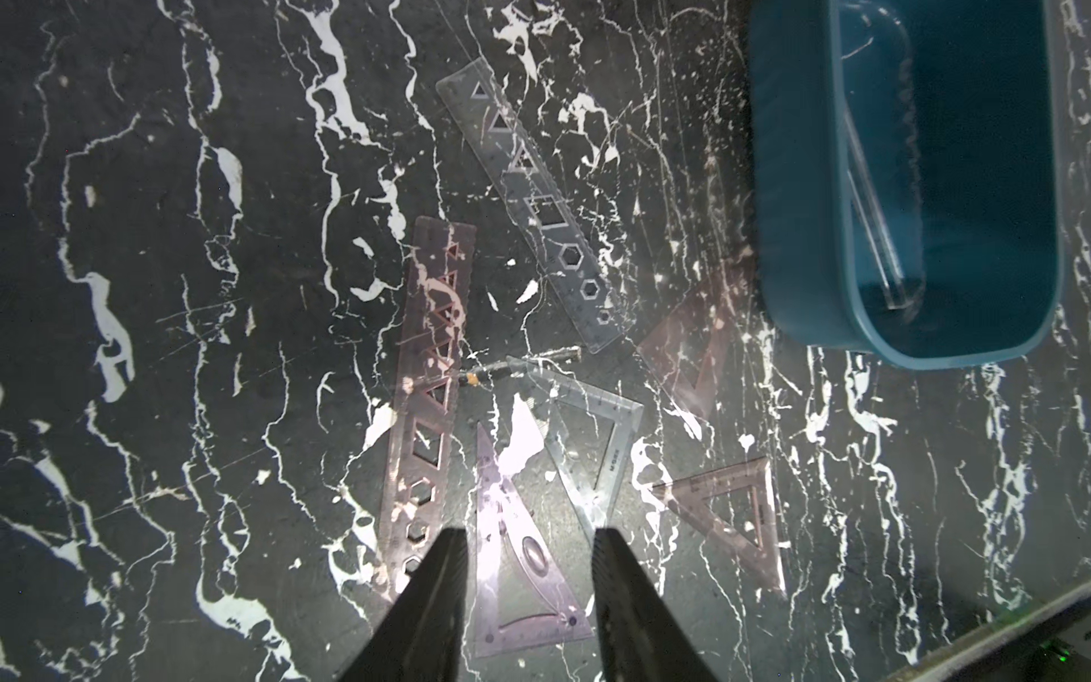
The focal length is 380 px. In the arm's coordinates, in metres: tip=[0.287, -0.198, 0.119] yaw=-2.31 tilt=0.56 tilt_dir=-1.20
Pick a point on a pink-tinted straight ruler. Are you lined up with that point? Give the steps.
Pink-tinted straight ruler: pixel (427, 402)
Going straight down, the gripper lands at: (478, 441)
Gap right in the picture ≈ -0.025 m
Gap up in the picture ≈ 0.020 m
Picture right, in the arm's axes = (cos(yaw), sin(yaw)) = (cos(-2.31), sin(-2.31)) = (-0.674, -0.739)
Picture up, in the arm's axes = (-sin(yaw), cos(yaw)) = (0.739, -0.674)
Move = gap right · picture right + gap up · picture up = -0.025 · (-0.674, -0.739) + 0.020 · (0.739, -0.674) = (0.032, 0.005) m
New position = tip + move = (0.287, -0.198) + (0.032, 0.005) = (0.319, -0.193) m
Length of the move = √(0.032² + 0.005²) = 0.032 m
Lined up (within 0.02 m)? 0.032 ≥ 0.02, so no
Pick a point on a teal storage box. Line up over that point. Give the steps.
Teal storage box: pixel (791, 237)
Going straight down, the gripper lands at: (478, 441)
Gap right in the picture ≈ 0.170 m
Gap up in the picture ≈ 0.103 m
Picture right, in the arm's axes = (cos(yaw), sin(yaw)) = (cos(-2.31), sin(-2.31)) = (-0.674, -0.739)
Picture up, in the arm's axes = (-sin(yaw), cos(yaw)) = (0.739, -0.674)
Move = gap right · picture right + gap up · picture up = 0.170 · (-0.674, -0.739) + 0.103 · (0.739, -0.674) = (-0.038, -0.195) m
New position = tip + move = (0.287, -0.198) + (-0.038, -0.195) = (0.249, -0.393) m
Length of the move = √((-0.038)² + (-0.195)²) = 0.199 m
Lined up to begin with (within 0.02 m)? 0.199 ≥ 0.02, so no
